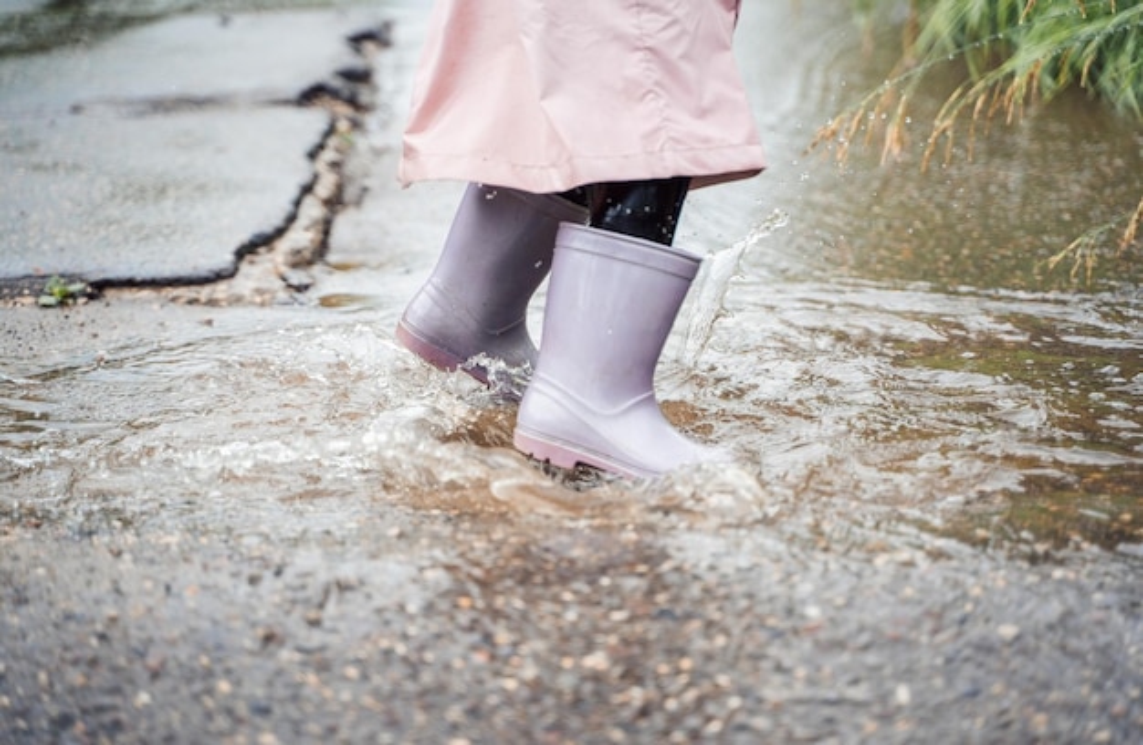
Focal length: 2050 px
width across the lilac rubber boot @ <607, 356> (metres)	0.10
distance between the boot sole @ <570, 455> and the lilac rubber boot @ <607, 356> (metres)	0.09
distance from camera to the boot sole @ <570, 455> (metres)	1.82
